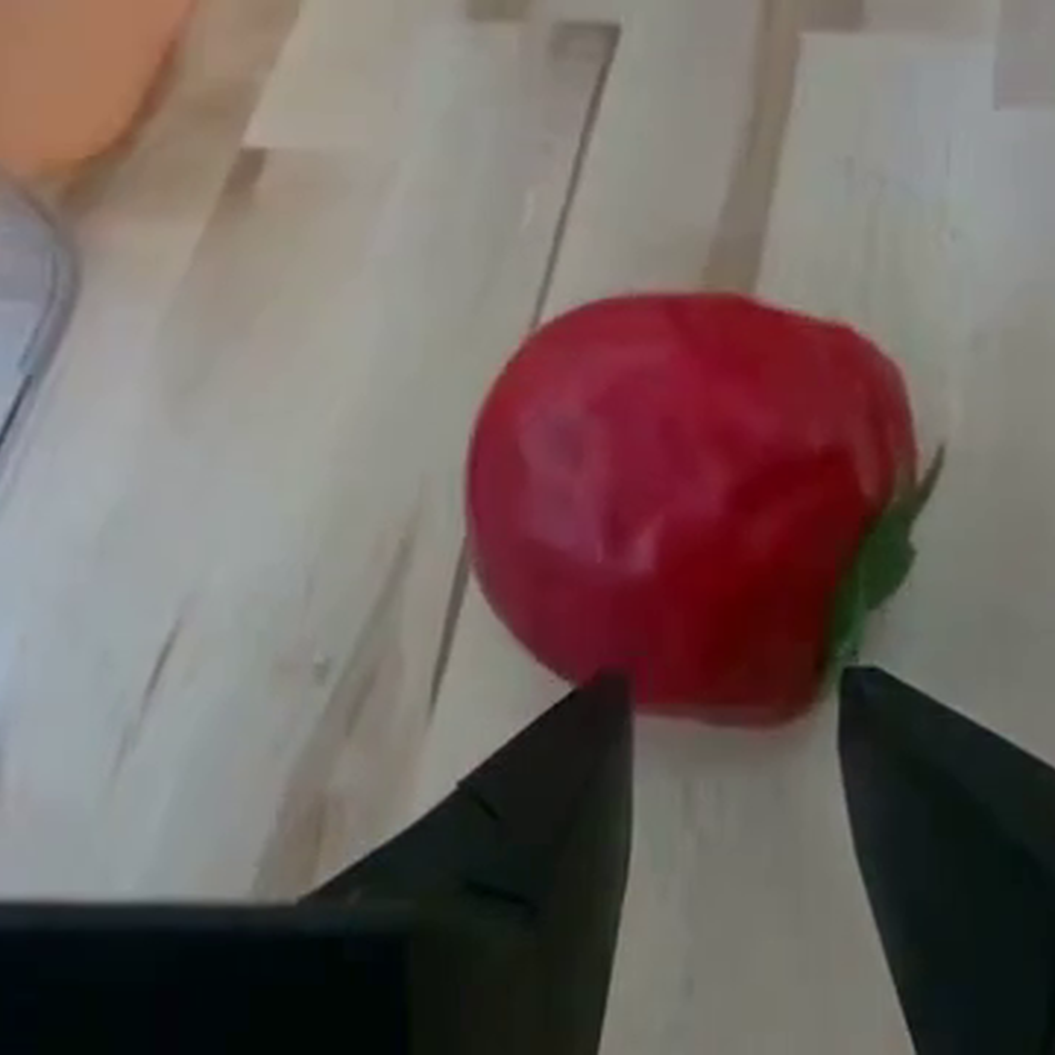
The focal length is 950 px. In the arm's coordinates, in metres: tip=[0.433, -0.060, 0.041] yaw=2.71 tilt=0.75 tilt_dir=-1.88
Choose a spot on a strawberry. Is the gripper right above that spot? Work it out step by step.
Strawberry: pixel (693, 543)
Going straight down, the gripper lands at: (748, 733)
Offset right in the picture ≈ -0.006 m
Offset up in the picture ≈ 0.019 m
Picture right, in the arm's axes = (cos(yaw), sin(yaw)) = (cos(2.71), sin(2.71)) = (-0.908, 0.418)
Picture up, in the arm's axes = (-sin(yaw), cos(yaw)) = (-0.418, -0.908)
Move = offset right × picture right + offset up × picture up = -0.006 × (-0.908, 0.418) + 0.019 × (-0.418, -0.908) = (-0.002, -0.020) m
New position = tip + move = (0.433, -0.060) + (-0.002, -0.020) = (0.431, -0.080) m
Length of the move = √((-0.002)² + (-0.020)²) = 0.02010 m
Lined up (within 0.02 m)? 0.02010 ≥ 0.02, so no
